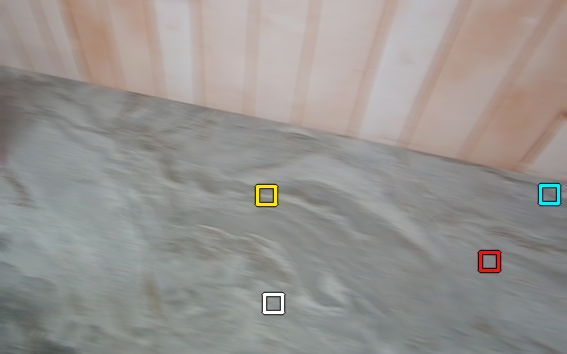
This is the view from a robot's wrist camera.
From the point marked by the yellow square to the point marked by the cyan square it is 0.338 meters.
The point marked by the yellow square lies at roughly 0.439 meters from the camera.
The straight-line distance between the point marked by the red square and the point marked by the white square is 0.234 meters.
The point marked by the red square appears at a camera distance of 0.414 meters.
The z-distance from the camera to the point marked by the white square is 0.352 meters.
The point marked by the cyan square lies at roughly 0.486 meters from the camera.
